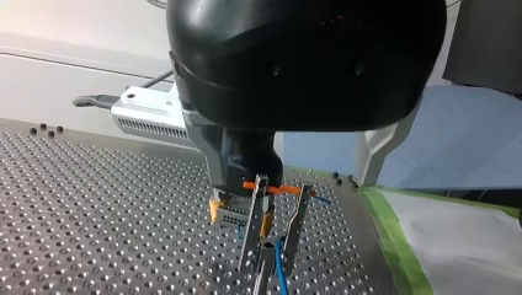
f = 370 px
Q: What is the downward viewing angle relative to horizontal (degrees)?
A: Around 19°
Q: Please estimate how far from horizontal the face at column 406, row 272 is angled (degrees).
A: Around 0°
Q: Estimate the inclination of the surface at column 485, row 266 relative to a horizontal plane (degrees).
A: Around 3°
